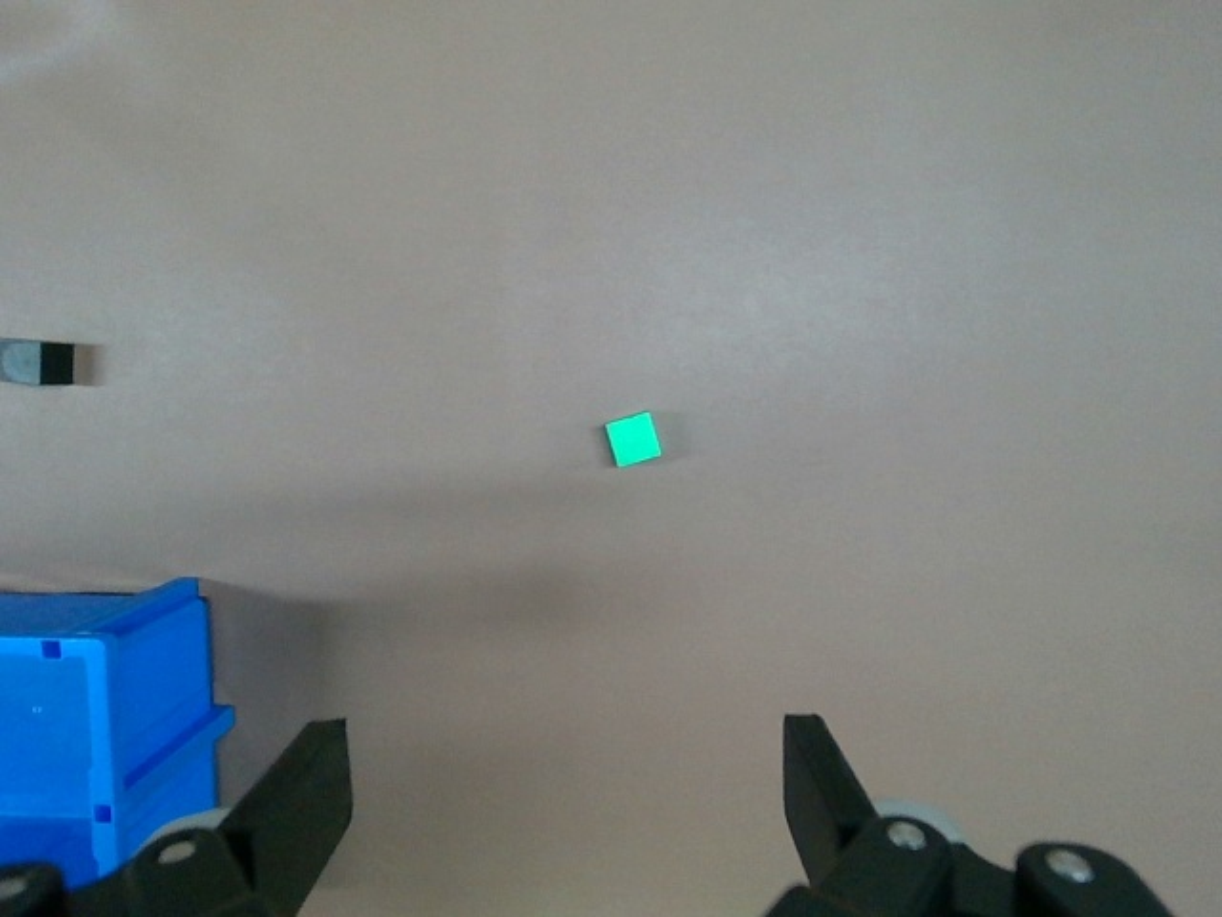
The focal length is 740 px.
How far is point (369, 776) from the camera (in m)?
0.65
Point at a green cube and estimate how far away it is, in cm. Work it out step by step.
Location: (631, 434)
Edges: (609, 445), (656, 434)
Size in the image = √((656 − 609)² + (445 − 434)²) = 48 px
Actual size ≈ 3.7 cm
Depth = focal length × actual size ÷ size in the image = 740 × 3.7 ÷ 48 = 57.0 cm
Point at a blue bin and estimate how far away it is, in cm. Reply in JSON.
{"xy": [111, 725], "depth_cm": 49.6}
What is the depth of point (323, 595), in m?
0.63
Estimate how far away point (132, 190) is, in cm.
60.2
